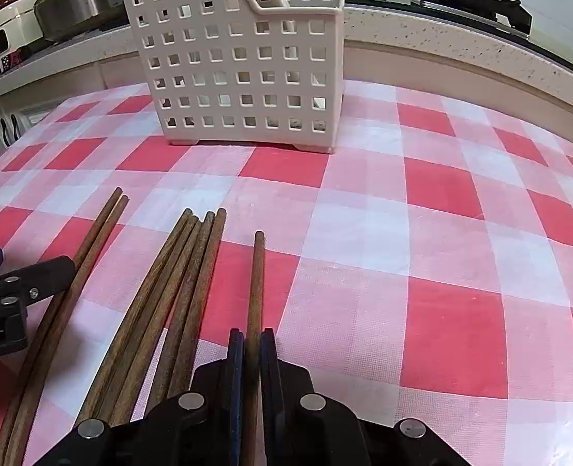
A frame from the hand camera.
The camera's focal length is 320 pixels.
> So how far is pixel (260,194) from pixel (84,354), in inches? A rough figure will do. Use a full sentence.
Measured in 3D, the distance from pixel (260,194) to pixel (84,354) is 5 inches.
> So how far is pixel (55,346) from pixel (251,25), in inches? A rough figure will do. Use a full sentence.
Measured in 3D, the distance from pixel (55,346) to pixel (251,25) is 8 inches.
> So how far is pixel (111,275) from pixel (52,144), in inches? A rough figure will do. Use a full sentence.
Measured in 3D, the distance from pixel (111,275) to pixel (52,144) is 11 inches.
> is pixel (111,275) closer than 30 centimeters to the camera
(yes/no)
Yes.
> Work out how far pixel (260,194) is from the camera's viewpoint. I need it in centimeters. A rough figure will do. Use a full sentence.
Pixel (260,194) has a depth from the camera of 20 centimeters.
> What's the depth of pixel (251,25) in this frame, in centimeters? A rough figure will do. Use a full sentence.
Pixel (251,25) appears at a camera distance of 17 centimeters.
